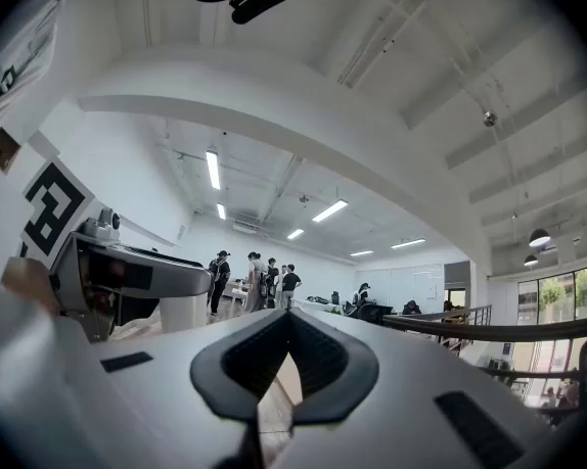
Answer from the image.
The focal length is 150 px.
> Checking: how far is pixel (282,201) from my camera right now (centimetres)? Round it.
491 centimetres
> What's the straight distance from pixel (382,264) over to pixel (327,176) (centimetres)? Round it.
486 centimetres
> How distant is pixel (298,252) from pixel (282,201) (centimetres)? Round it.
254 centimetres
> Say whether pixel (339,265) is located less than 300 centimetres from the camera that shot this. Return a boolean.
False
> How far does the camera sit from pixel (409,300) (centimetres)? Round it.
455 centimetres
